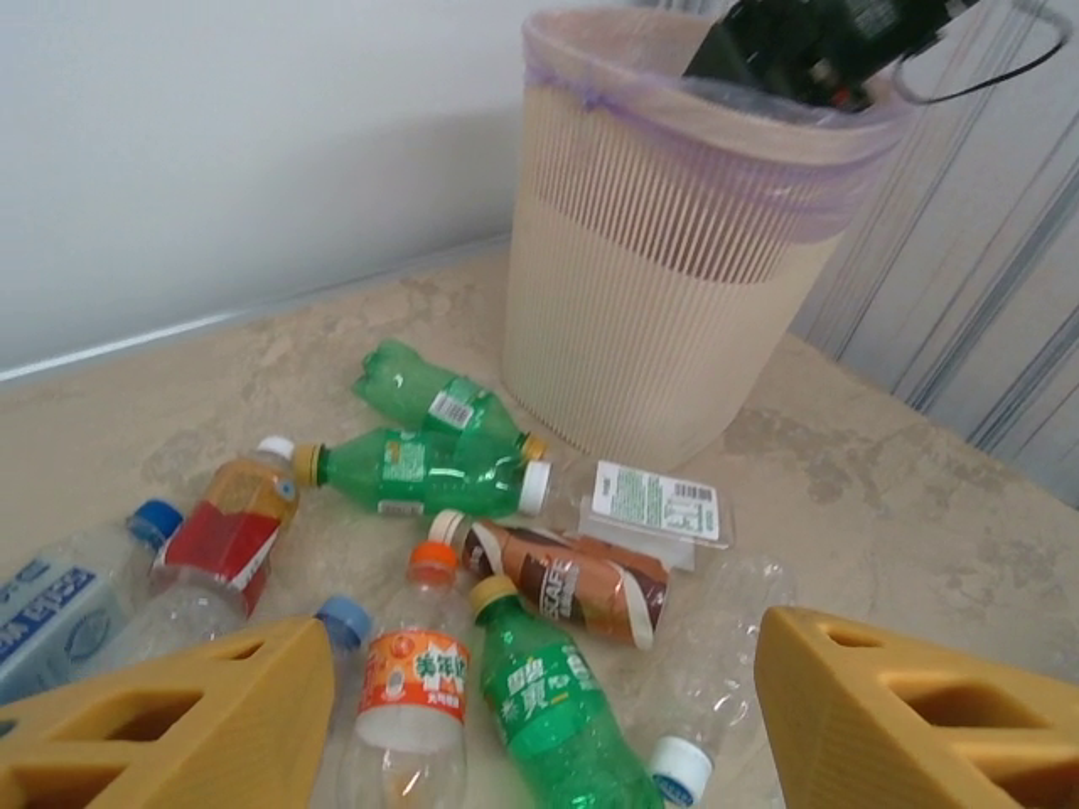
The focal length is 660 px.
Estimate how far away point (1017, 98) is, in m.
0.603
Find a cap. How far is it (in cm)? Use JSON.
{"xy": [680, 767], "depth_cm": 34.0}
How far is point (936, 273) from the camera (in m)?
0.702
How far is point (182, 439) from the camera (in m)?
0.510
